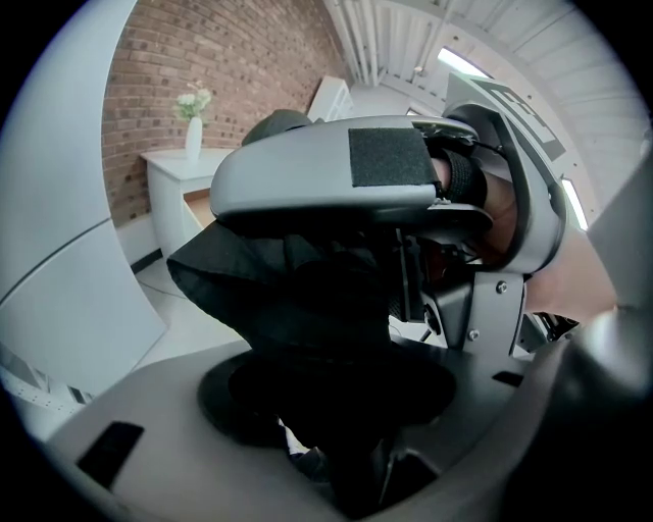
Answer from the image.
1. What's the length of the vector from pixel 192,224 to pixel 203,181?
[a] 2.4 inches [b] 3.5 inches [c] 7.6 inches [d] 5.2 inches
[c] 7.6 inches
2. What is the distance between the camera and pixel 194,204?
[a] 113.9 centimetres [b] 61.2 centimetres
[b] 61.2 centimetres
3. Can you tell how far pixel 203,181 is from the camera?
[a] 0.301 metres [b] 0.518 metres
[b] 0.518 metres
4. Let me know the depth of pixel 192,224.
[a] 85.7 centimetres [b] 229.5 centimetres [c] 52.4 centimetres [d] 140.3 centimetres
[c] 52.4 centimetres
